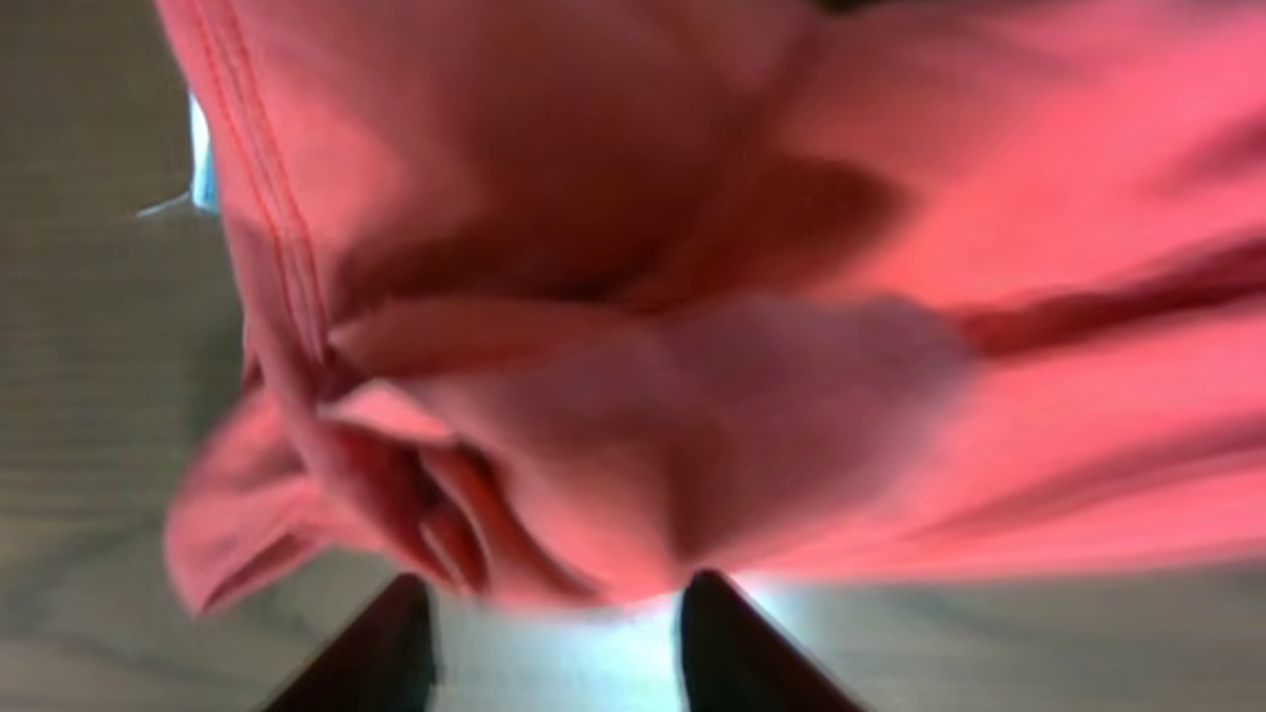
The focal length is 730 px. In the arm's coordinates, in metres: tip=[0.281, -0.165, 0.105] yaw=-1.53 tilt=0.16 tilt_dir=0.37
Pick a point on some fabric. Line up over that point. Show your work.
Fabric: at (753, 284)
Spot straight below the gripper: (576, 353)
Gap right in the picture ≈ 0.043 m
Gap up in the picture ≈ 0.023 m
Picture right, in the arm's axes = (cos(yaw), sin(yaw)) = (cos(-1.53), sin(-1.53)) = (0.041, -0.999)
Picture up, in the arm's axes = (-sin(yaw), cos(yaw)) = (0.999, 0.041)
Move = gap right × picture right + gap up × picture up = 0.043 × (0.041, -0.999) + 0.023 × (0.999, 0.041) = (0.025, -0.042) m
New position = tip + move = (0.281, -0.165) + (0.025, -0.042) = (0.306, -0.207) m
Distance to move = √(0.025² + (-0.042)²) = 0.049 m
Lined up before the move (within 0.02 m)? 0.049 ≥ 0.02, so no
